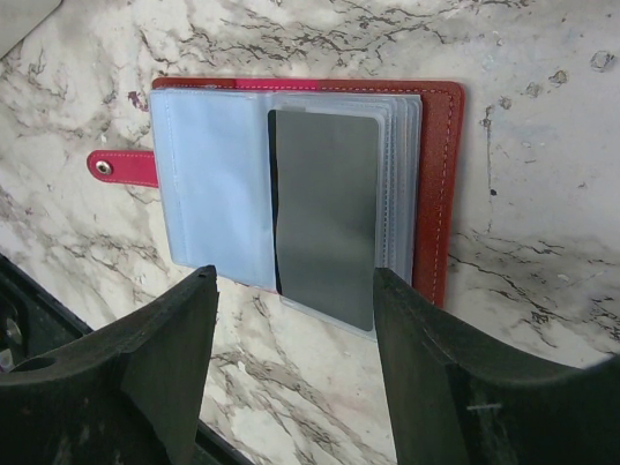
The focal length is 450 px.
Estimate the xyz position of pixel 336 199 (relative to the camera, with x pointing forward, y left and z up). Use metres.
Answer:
(0.175, -0.010, 0.013)

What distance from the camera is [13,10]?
0.779 feet

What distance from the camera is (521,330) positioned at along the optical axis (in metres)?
0.166

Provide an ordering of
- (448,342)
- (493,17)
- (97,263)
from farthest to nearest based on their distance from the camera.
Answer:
(97,263) > (493,17) > (448,342)

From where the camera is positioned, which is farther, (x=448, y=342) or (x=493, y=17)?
(x=493, y=17)

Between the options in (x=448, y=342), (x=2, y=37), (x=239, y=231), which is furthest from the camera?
(x=2, y=37)

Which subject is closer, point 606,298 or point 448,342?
point 448,342

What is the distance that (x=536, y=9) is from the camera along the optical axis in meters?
0.131

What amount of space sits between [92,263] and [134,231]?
75 millimetres

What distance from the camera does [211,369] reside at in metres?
0.294

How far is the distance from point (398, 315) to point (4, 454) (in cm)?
7.6

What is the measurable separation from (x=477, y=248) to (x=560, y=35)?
7.4cm

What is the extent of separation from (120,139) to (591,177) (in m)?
0.247

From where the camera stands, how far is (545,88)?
13.6cm

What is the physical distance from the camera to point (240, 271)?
8.99 inches

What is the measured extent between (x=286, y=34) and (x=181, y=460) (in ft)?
0.513

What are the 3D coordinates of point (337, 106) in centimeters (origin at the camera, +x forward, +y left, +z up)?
(16.3, -1.0, 4.6)

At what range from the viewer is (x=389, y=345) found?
0.387 ft

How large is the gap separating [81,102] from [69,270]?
5.98 inches

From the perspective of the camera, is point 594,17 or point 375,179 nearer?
point 594,17

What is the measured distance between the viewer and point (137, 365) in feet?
0.271

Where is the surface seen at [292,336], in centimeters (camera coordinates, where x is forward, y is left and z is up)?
(23.8, 0.9, -5.4)

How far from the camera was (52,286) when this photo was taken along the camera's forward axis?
15.90 inches
